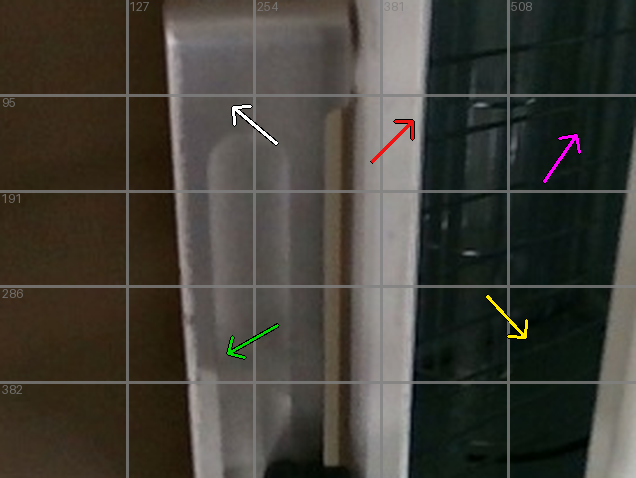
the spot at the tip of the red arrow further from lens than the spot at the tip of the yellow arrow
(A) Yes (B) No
(B) No
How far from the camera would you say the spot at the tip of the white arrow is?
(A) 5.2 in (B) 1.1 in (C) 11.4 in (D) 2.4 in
(A) 5.2 in
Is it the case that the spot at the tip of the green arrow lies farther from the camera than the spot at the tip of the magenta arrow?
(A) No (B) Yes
(A) No
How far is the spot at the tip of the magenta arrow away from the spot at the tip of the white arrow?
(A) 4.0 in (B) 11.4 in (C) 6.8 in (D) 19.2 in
(B) 11.4 in
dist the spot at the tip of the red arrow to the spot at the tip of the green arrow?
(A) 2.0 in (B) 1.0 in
(A) 2.0 in
